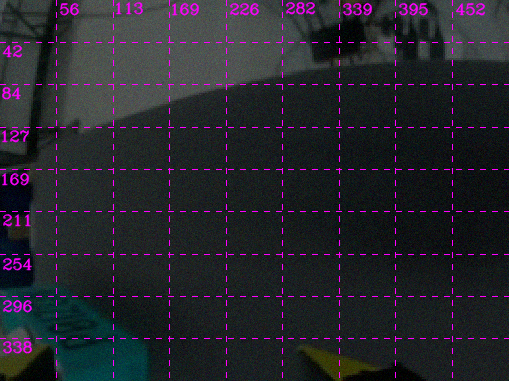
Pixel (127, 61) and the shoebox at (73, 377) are 197.3 centimeters apart.
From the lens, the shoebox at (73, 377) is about 36.6 centimeters away.
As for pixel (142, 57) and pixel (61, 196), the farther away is pixel (142, 57).
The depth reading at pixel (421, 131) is 29.1 centimeters.
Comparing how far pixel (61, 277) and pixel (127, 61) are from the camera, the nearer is pixel (61, 277).
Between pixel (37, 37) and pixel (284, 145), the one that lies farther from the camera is pixel (37, 37).
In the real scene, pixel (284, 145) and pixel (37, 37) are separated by 350.7 centimeters, point to point.
